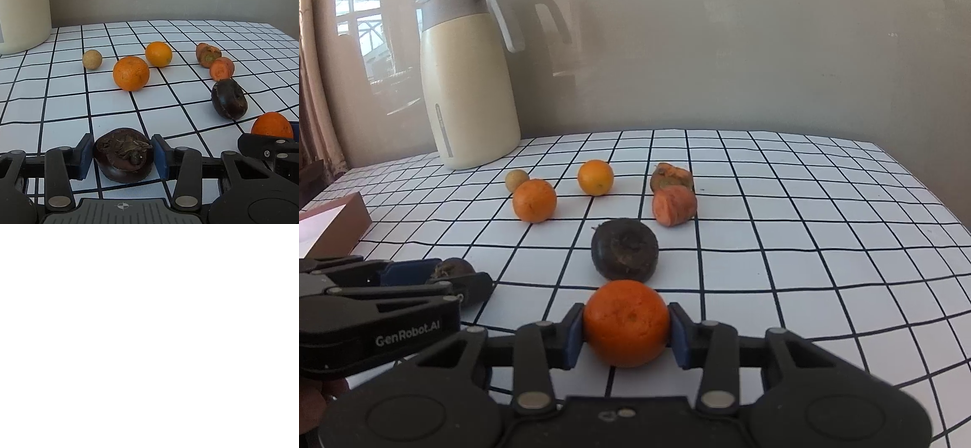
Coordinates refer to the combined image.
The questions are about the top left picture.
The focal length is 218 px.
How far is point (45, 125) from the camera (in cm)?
19.4
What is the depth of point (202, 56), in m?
0.27
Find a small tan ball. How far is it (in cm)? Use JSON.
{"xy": [91, 59], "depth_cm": 26.2}
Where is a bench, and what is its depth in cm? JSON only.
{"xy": [7, 101], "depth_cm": 22.1}
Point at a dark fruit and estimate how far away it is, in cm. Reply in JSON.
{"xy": [123, 158], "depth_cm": 12.7}
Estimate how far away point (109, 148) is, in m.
0.13
